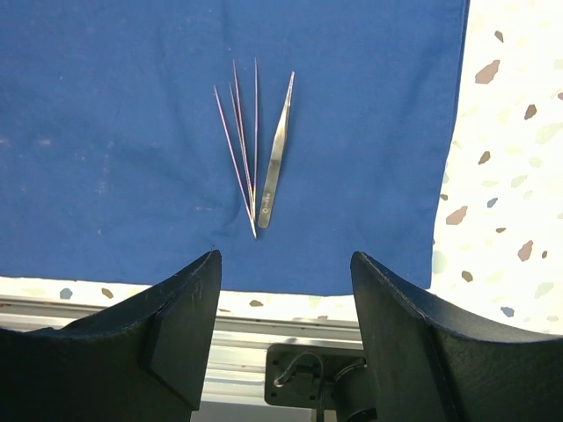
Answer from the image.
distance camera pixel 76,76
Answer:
approx. 27.5 cm
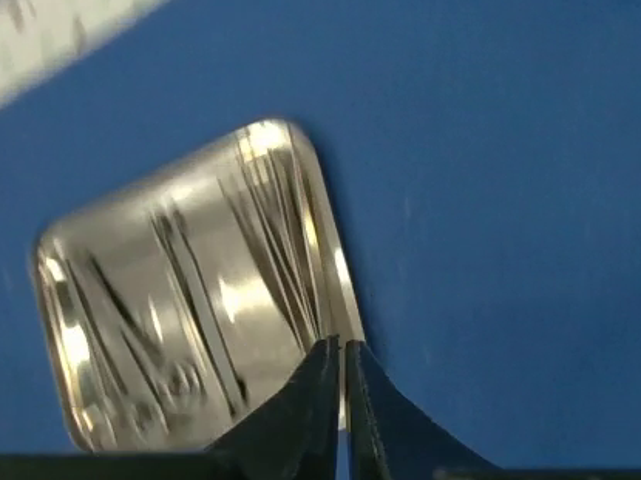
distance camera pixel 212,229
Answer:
approx. 36.9 cm
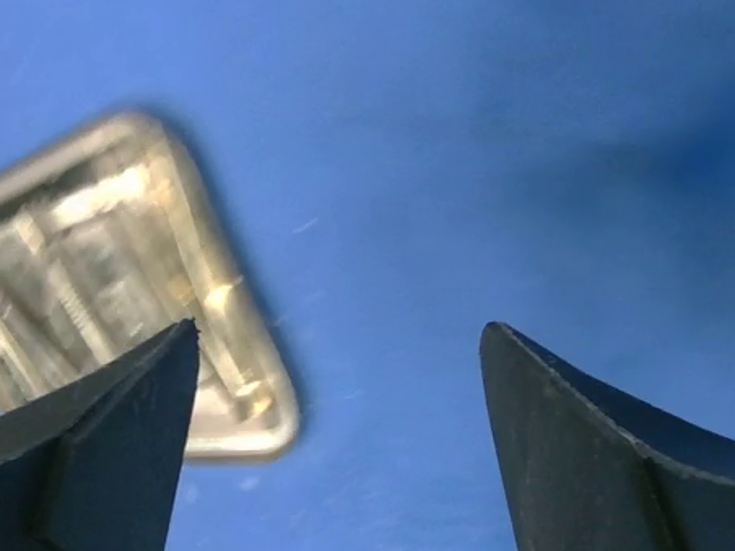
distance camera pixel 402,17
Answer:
approx. 19.0 cm
